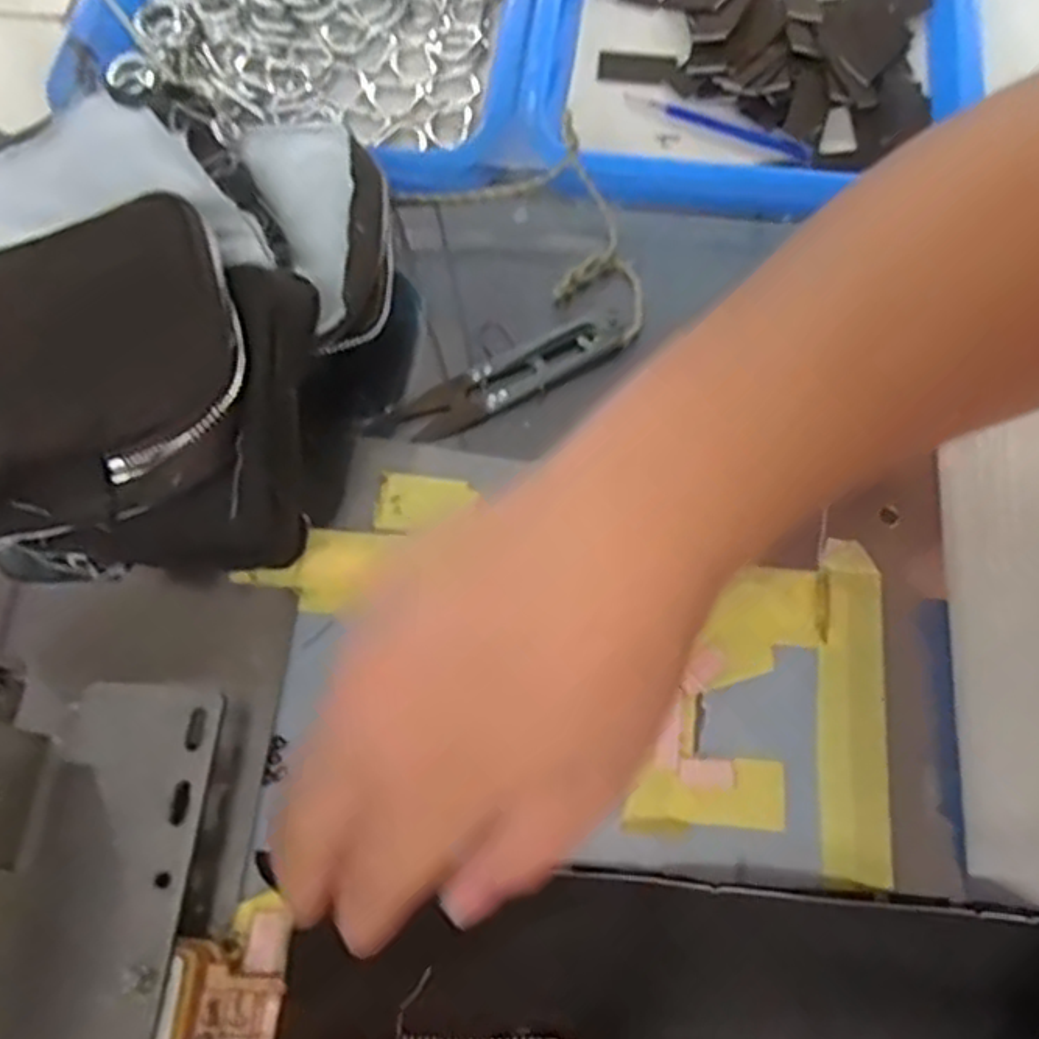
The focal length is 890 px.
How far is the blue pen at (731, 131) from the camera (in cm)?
45.3
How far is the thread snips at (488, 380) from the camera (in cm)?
37.9
